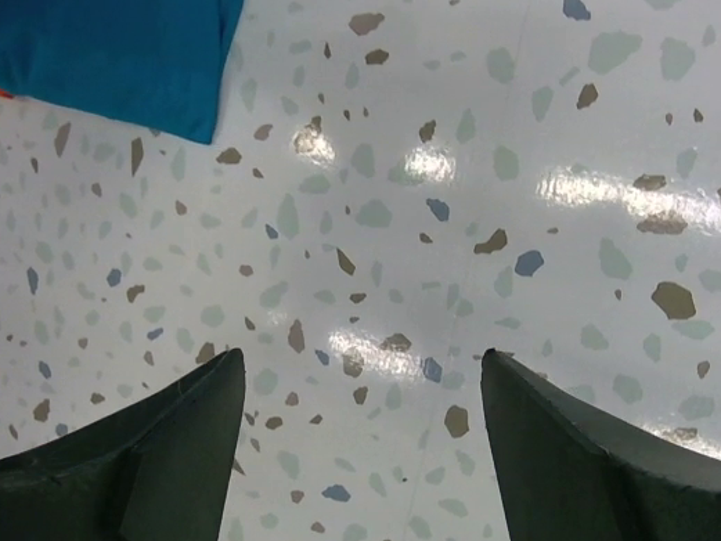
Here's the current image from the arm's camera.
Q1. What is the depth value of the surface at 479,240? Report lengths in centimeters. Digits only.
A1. 29.6

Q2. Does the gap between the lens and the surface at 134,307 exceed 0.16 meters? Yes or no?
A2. Yes.

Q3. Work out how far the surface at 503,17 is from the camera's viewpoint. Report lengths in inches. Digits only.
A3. 11.1

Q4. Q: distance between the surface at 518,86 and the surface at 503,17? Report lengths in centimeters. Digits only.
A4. 3.6

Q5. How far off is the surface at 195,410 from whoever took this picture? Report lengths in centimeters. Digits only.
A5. 10.5

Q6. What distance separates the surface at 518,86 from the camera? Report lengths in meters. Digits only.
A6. 0.282

